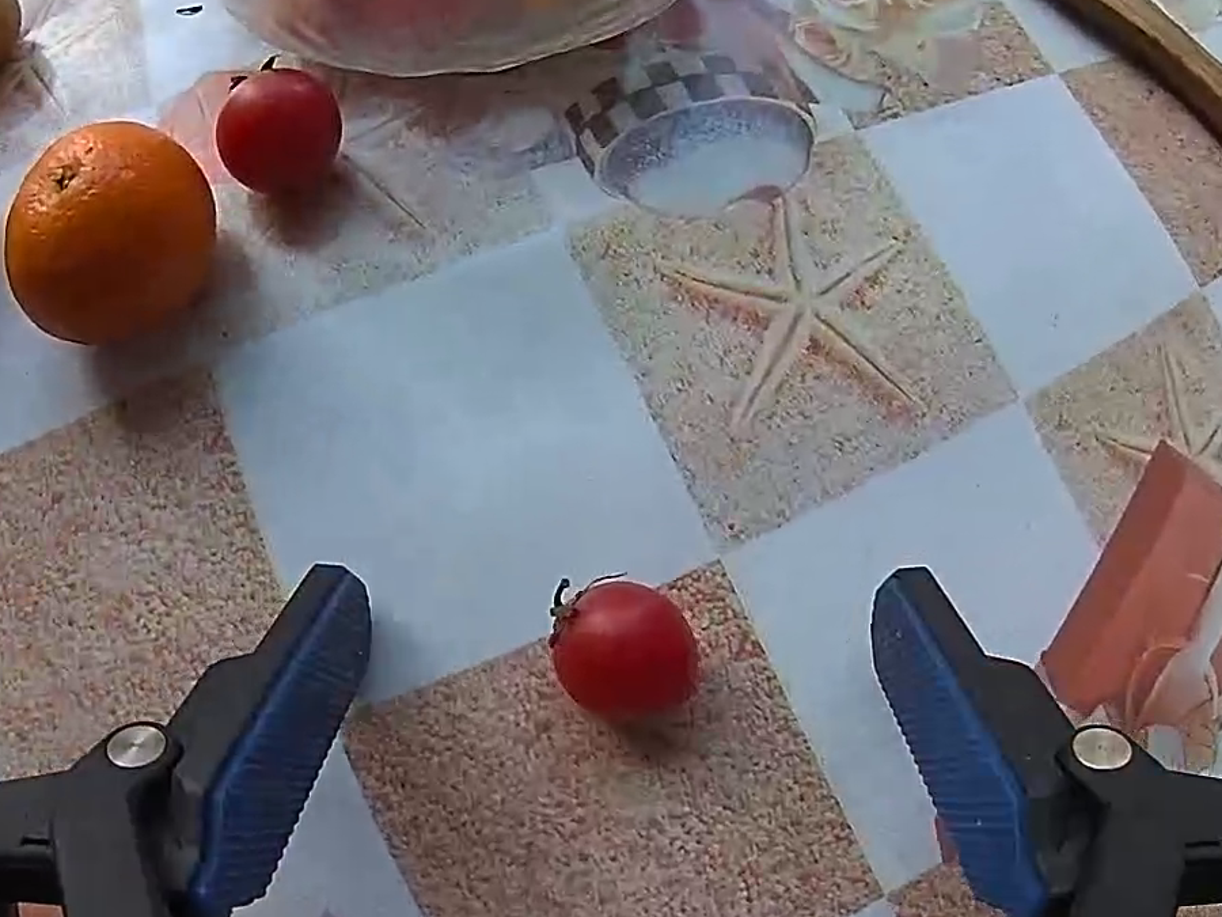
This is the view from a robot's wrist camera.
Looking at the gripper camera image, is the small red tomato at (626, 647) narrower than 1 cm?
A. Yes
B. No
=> B.
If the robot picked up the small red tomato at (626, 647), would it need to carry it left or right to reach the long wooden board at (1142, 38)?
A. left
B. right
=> B.
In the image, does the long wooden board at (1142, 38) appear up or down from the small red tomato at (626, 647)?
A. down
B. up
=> B.
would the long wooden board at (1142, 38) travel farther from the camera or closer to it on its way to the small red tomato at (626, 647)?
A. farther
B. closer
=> B.
